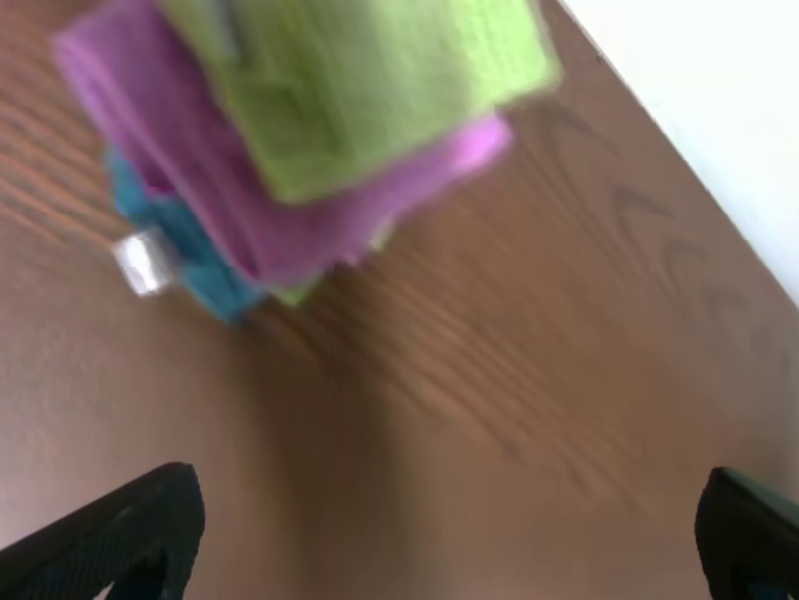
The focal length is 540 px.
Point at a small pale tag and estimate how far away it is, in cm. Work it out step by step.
Position in the image: (142, 264)
Opposite edges: (134, 234), (162, 290)
Span in the image = √((162 - 134)² + (290 - 234)²) = 63 px
True span ≈ 2.4 cm
Distance = focal length × true span / span in the image = 540 × 2.4 / 63 = 20.6 cm
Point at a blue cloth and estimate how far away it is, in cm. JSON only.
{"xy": [202, 274], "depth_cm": 23.5}
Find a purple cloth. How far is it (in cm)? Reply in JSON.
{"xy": [158, 135], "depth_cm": 18.6}
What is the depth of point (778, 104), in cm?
49.8
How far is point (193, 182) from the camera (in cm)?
19.2
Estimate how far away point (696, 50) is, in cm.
47.7
